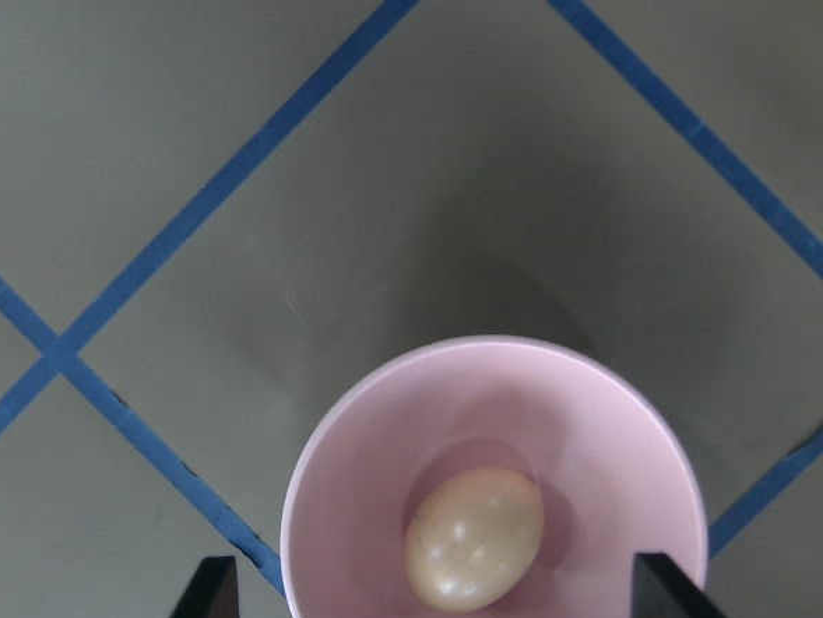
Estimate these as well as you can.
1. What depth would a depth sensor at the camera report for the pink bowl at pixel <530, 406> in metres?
about 0.239 m
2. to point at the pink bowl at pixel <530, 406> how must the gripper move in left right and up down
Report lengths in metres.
0.043 m right and 0.024 m up
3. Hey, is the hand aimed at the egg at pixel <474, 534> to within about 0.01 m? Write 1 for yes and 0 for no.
0
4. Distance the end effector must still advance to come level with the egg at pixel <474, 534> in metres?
about 0.064 m
